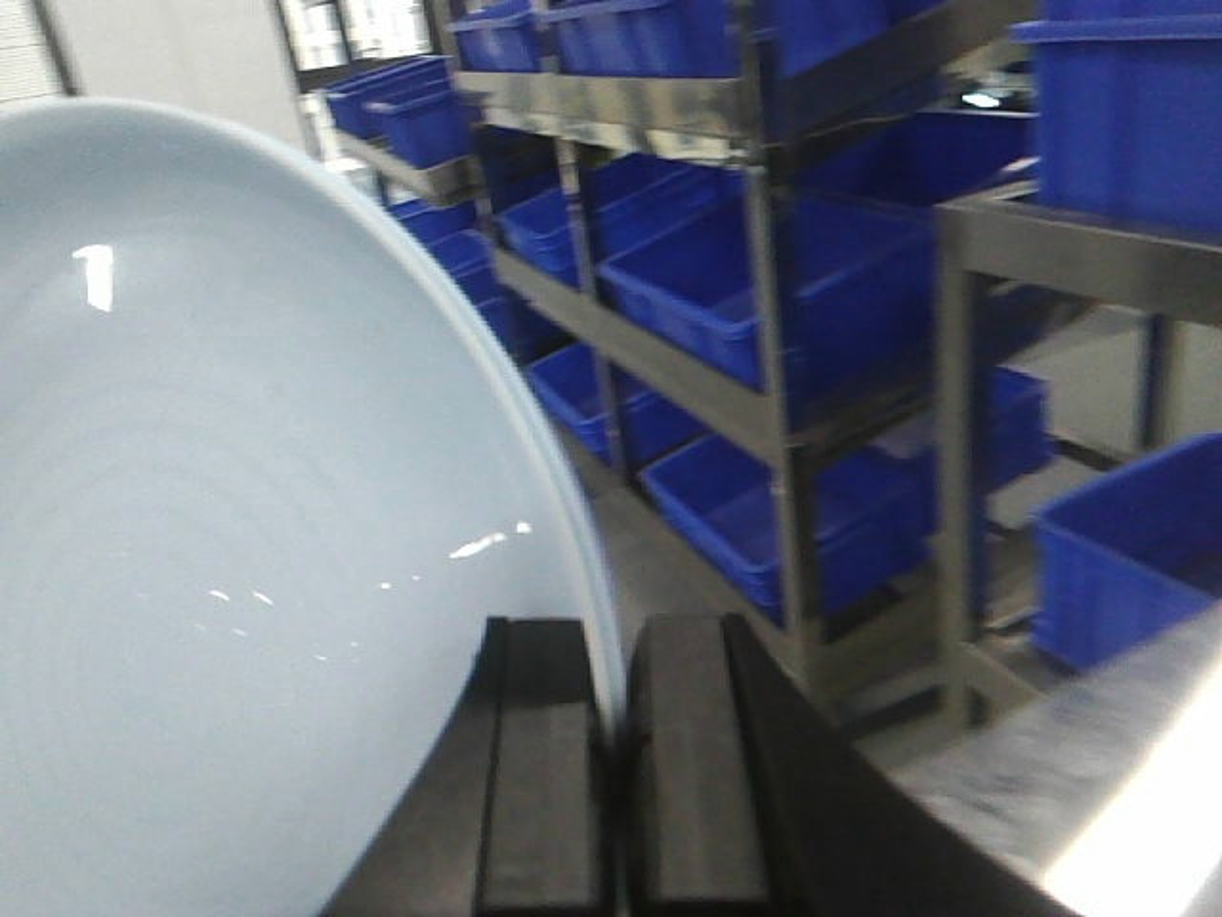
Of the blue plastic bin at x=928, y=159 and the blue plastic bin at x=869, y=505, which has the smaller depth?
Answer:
blue plastic bin at x=869, y=505
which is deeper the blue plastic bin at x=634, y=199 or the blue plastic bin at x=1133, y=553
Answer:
blue plastic bin at x=634, y=199
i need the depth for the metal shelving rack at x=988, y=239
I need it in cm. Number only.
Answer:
88.0
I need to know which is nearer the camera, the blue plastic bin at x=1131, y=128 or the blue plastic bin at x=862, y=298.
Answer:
blue plastic bin at x=1131, y=128
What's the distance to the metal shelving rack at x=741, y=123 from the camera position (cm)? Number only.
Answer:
114.1
